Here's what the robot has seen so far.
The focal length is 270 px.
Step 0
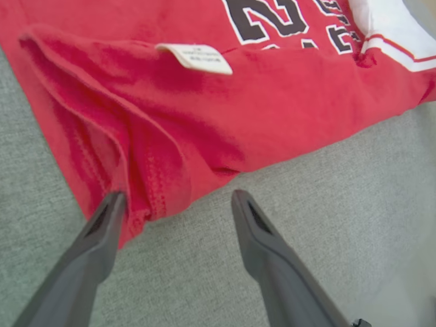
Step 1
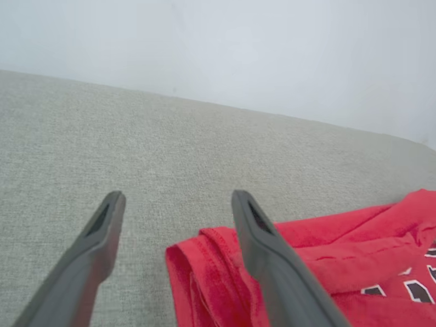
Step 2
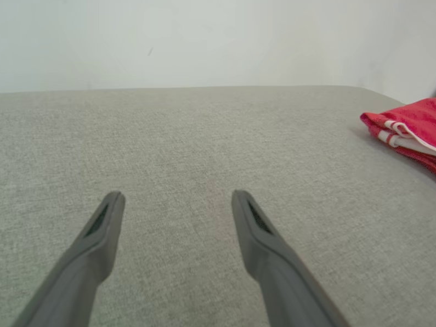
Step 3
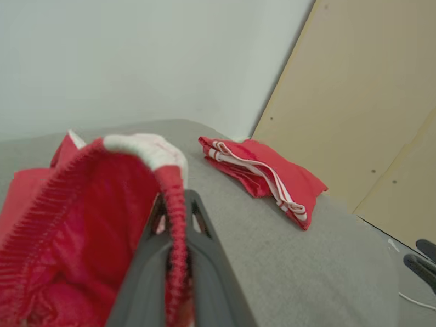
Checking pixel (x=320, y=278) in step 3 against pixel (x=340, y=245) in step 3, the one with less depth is pixel (x=320, y=278) in step 3.
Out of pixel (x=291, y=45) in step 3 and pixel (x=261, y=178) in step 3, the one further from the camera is pixel (x=291, y=45) in step 3.
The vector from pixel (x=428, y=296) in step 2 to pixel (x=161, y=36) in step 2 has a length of 52.6 cm.
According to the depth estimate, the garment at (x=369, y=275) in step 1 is 19.9 cm from the camera.
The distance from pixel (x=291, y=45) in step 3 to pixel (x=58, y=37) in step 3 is 113.1 cm.
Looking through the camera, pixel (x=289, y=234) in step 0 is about 16.7 cm away.
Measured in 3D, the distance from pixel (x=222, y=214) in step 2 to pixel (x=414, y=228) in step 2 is 14.0 cm.
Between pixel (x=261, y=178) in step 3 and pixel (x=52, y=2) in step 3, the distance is 46.4 cm.
